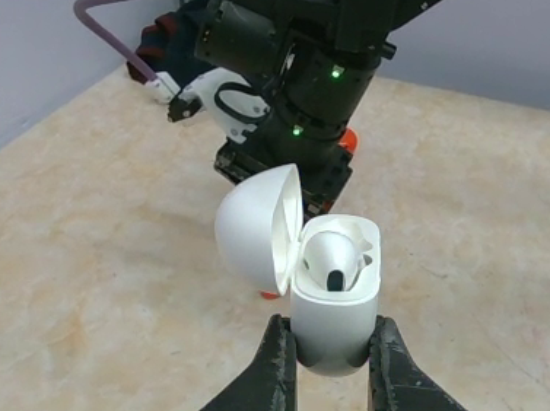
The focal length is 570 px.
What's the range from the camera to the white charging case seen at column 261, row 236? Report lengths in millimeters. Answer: 121 mm
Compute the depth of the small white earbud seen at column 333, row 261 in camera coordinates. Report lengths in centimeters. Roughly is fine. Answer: 12 cm
